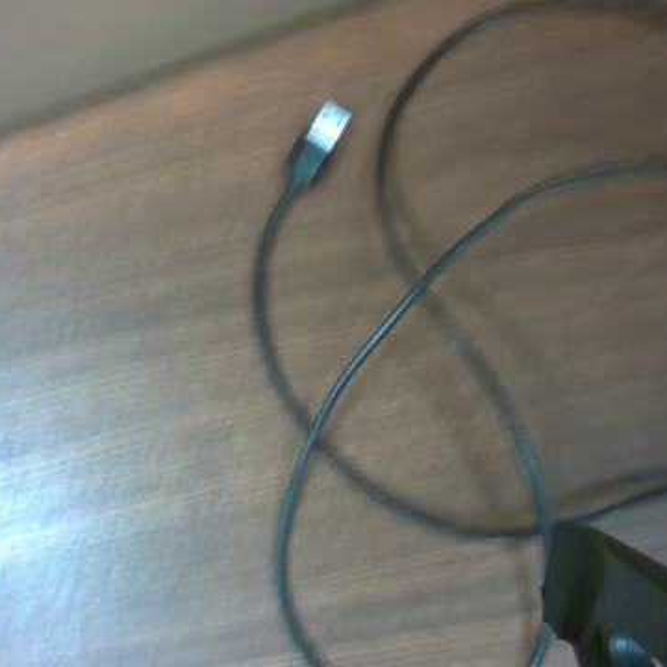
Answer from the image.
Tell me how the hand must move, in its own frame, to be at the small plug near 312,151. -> 0.6 inches right, 1.4 inches up and 7.1 inches forward.
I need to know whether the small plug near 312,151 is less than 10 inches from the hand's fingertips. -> Yes.
